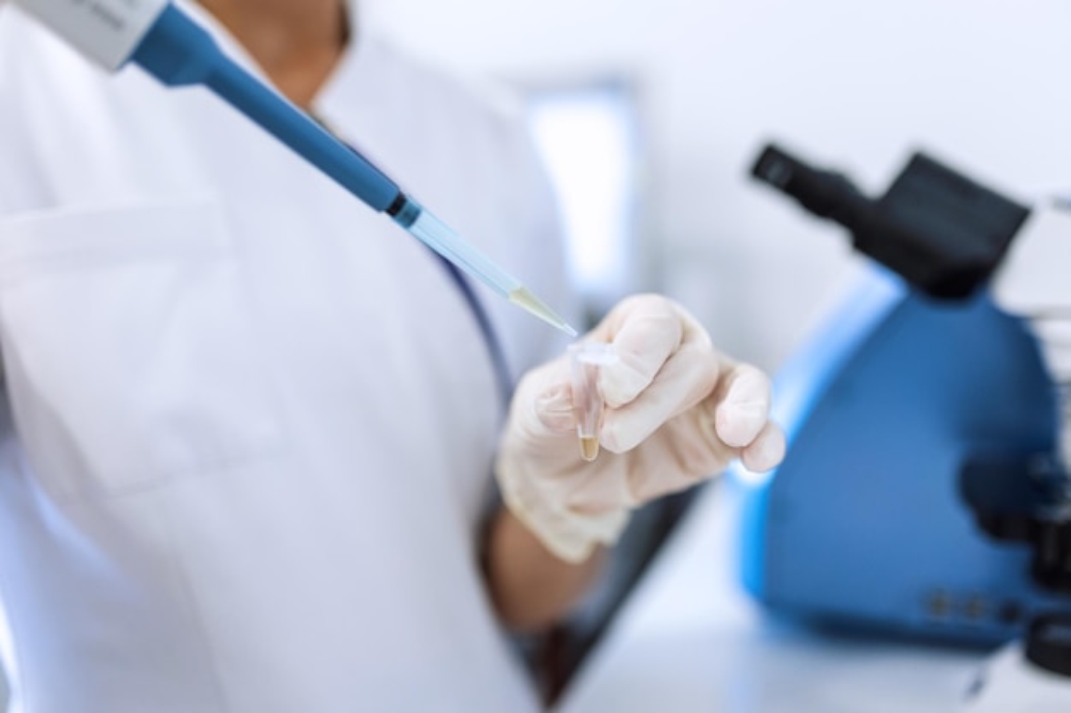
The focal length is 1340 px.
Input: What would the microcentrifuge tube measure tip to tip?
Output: Roughly 0.038 meters.
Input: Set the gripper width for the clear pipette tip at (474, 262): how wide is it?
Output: About 0.008 meters.
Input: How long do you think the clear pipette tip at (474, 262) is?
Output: My estimate is 0.073 meters.
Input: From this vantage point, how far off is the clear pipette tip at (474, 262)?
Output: Roughly 0.455 meters from the viewpoint.
